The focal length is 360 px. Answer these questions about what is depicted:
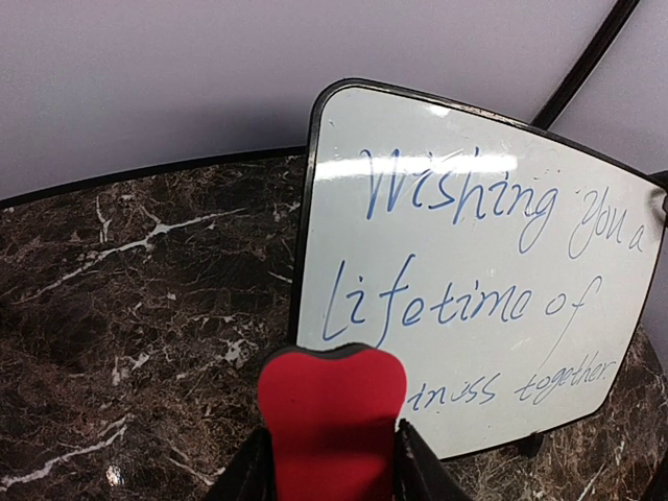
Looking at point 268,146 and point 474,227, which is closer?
point 474,227

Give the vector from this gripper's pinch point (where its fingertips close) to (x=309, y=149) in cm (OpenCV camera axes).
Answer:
(-1.1, -11.0, 9.8)

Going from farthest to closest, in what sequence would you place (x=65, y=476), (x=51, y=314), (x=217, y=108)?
(x=217, y=108) → (x=51, y=314) → (x=65, y=476)

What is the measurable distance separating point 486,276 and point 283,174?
302mm

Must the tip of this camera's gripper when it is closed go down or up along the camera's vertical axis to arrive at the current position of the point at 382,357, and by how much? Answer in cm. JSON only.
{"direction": "up", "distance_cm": 2.7}

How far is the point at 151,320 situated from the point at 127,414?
3.71 inches

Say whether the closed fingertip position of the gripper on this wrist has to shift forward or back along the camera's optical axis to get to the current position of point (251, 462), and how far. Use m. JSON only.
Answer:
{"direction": "back", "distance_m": 0.019}

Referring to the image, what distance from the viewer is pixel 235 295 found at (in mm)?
352

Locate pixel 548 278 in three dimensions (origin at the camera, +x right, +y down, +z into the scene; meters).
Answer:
(0.182, 0.021, 0.253)

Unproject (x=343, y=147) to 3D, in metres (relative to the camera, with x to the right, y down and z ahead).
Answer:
(0.010, -0.058, 0.193)

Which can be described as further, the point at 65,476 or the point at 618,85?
the point at 618,85

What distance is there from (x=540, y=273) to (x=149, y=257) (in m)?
0.37

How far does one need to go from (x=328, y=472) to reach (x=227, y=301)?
0.924 ft

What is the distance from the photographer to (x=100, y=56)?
0.28m

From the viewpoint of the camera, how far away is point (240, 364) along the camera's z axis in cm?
31.6

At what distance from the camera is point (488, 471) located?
1.010ft

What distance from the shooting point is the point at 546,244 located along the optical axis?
0.798 ft

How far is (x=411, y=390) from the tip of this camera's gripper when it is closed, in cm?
17.8

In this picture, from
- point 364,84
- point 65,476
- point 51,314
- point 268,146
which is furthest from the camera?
point 268,146

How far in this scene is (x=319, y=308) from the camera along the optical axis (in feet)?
0.71

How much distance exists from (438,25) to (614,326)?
44.1 cm

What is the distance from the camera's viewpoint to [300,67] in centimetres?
40.2

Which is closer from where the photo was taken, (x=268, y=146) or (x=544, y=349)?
(x=544, y=349)

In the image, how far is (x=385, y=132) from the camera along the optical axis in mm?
195

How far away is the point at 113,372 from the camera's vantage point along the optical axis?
0.28 meters

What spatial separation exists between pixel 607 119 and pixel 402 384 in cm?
81.2

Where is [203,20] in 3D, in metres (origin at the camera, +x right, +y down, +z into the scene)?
(-0.125, -0.238, 0.300)
